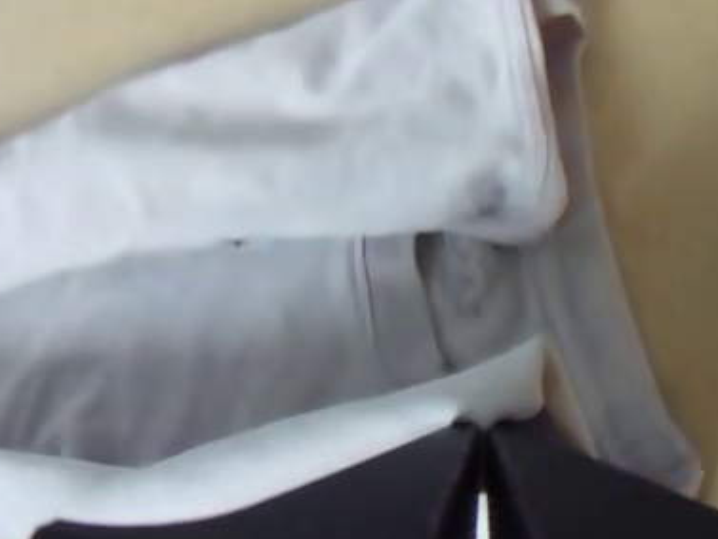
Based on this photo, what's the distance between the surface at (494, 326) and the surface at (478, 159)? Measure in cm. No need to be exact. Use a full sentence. The actual distance between the surface at (494, 326) and the surface at (478, 159) is close to 5 cm.
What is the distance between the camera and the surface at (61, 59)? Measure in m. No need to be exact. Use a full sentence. The distance from the camera to the surface at (61, 59) is 0.28 m.
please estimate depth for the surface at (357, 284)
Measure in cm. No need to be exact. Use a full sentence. Measured from the camera, the surface at (357, 284) is 21 cm away.
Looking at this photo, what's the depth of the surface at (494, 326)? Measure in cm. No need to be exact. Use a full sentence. The surface at (494, 326) lies at roughly 20 cm from the camera.
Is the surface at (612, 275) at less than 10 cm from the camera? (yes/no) No.
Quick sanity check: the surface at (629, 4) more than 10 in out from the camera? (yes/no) No.
